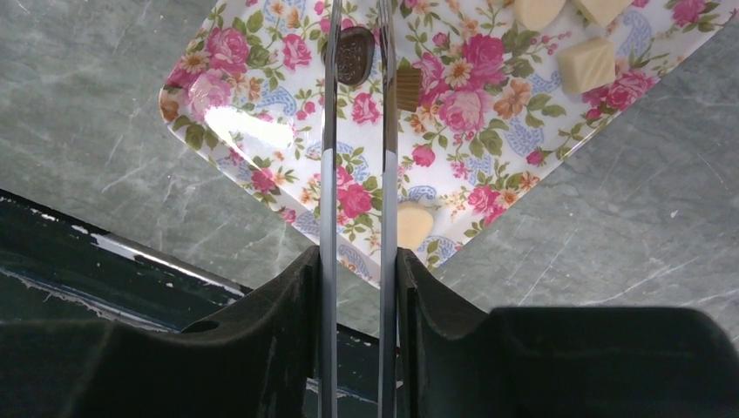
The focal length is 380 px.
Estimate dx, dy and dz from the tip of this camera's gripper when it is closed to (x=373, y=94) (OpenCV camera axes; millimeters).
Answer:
(4, -89, 87)

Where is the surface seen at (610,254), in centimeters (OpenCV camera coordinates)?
(18.6, 3.8, 29.8)

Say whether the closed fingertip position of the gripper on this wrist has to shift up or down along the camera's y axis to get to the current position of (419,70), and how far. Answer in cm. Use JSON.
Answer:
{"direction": "up", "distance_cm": 10.0}

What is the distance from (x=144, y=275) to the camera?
11.66 inches

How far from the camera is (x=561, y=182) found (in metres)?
0.270

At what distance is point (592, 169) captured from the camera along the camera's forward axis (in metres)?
0.266

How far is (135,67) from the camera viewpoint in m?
0.231

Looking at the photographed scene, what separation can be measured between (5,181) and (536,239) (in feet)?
1.263

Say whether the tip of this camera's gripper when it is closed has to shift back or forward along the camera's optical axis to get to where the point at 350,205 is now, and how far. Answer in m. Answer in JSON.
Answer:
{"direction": "forward", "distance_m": 0.121}

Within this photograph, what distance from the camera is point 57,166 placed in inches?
10.12

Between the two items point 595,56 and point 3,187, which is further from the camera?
point 3,187

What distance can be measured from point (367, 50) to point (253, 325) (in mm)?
185

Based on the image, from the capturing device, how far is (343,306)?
0.315 m

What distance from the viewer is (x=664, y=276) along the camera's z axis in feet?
1.013

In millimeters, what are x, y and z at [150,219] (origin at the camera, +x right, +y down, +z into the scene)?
(-166, 9, 276)

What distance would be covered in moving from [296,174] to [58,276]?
213 mm

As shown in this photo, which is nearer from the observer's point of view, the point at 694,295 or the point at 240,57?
the point at 240,57

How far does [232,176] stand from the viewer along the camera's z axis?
24.4cm

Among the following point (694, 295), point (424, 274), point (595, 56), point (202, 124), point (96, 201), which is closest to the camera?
point (424, 274)

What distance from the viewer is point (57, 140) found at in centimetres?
24.9

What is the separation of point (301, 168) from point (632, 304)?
0.300 m

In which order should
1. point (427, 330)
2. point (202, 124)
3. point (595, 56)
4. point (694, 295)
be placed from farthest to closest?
point (694, 295), point (202, 124), point (595, 56), point (427, 330)

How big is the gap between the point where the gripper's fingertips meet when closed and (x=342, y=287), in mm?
165

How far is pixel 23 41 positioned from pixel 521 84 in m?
0.302

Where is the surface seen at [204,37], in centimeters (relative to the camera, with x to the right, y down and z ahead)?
(-9.7, -9.6, 21.1)

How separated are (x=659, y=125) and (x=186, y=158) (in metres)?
0.322

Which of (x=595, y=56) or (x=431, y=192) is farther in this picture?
(x=431, y=192)
